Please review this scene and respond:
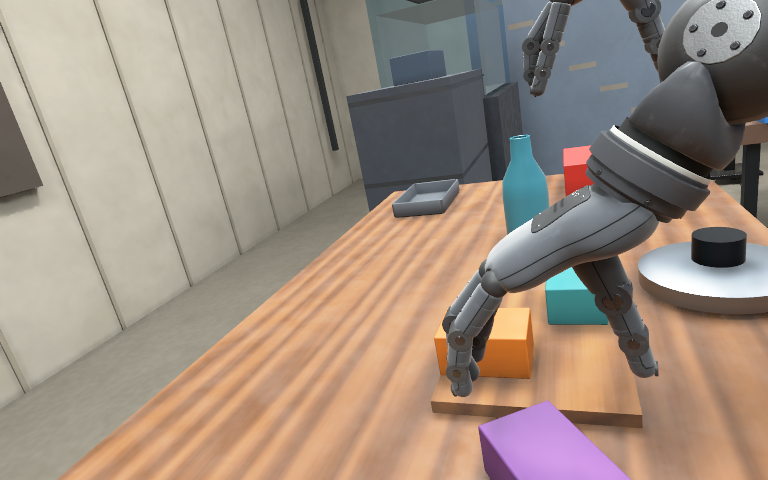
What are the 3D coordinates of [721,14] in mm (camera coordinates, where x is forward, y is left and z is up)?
(217, -153, 102)

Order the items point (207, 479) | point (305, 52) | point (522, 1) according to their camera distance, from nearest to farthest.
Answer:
point (207, 479) < point (522, 1) < point (305, 52)

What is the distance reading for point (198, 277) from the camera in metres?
3.543

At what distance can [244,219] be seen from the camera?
408.2cm

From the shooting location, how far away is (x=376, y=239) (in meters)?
1.125

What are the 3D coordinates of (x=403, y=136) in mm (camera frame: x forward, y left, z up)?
(1966, -80, 426)

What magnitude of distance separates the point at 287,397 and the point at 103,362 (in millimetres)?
2451

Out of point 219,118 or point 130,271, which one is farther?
point 219,118

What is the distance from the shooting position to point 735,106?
0.742 ft

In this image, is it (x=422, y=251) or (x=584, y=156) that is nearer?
(x=422, y=251)

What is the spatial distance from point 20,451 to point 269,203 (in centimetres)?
280.4

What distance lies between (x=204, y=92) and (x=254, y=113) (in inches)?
24.67

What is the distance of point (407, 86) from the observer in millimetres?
1889

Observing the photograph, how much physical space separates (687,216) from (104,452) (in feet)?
3.300

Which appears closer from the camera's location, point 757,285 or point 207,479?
point 207,479

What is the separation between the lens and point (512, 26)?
3.876 meters

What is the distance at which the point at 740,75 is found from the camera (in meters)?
0.215

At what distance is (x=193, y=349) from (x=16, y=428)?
30.74 inches

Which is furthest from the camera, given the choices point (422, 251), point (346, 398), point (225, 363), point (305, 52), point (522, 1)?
point (305, 52)

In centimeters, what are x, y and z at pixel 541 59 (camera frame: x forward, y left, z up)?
(48.4, -16.0, 18.3)

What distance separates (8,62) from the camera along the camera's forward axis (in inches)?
95.22

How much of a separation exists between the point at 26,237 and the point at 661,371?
113.52 inches

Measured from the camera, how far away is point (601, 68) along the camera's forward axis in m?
3.776
